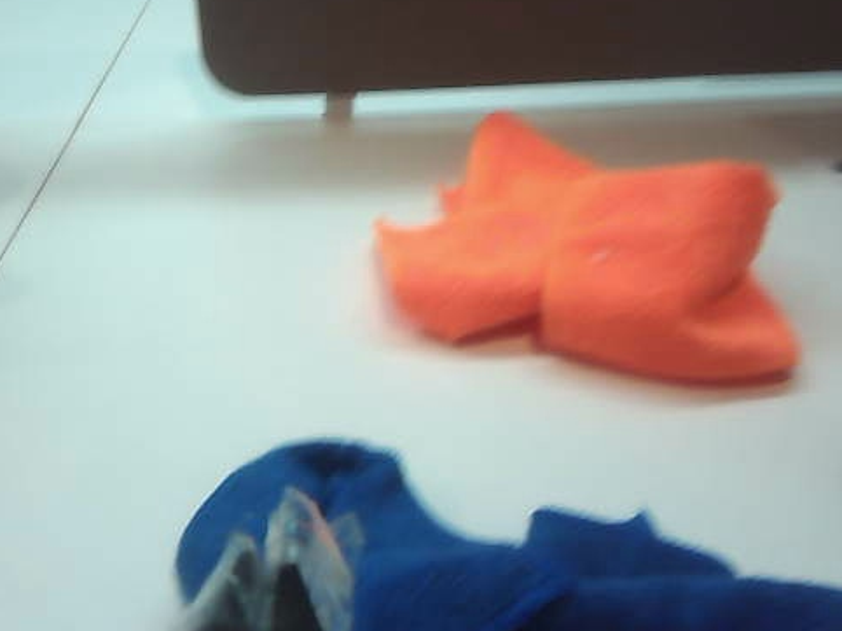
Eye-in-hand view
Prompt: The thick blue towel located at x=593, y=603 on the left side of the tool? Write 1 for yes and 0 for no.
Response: 0

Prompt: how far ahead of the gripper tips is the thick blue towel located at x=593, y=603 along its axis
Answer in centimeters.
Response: Roughly 7.8 centimeters ahead of the tips.

